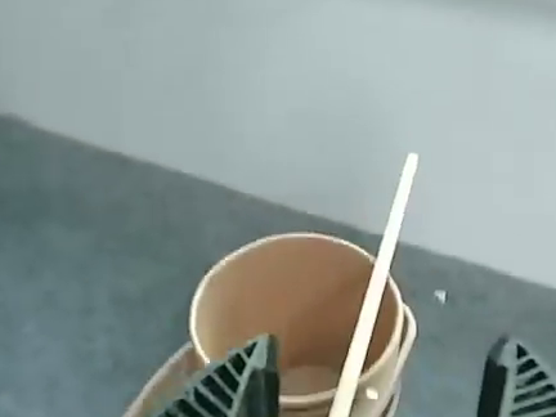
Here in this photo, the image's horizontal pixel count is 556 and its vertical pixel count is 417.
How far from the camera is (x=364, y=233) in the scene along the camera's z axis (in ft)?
1.664

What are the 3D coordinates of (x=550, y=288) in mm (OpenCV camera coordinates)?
(214, 63, 441)

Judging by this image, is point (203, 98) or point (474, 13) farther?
point (203, 98)

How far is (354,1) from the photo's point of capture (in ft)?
1.346

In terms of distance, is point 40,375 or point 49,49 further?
point 49,49

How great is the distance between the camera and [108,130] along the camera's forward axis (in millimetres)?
637

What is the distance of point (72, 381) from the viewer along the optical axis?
0.405 meters

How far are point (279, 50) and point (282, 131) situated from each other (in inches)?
2.81

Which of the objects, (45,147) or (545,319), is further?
(45,147)

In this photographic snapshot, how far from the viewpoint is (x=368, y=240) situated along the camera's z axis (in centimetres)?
50.0

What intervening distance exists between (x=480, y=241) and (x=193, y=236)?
0.246 m

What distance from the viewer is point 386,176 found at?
18.57 inches

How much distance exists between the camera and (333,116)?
0.471 meters

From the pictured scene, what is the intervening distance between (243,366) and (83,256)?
1.383 feet

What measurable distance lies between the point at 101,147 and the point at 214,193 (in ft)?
0.526

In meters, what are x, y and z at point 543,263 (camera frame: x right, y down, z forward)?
(0.203, 0.042, 0.430)

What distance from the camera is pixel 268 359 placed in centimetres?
11.8
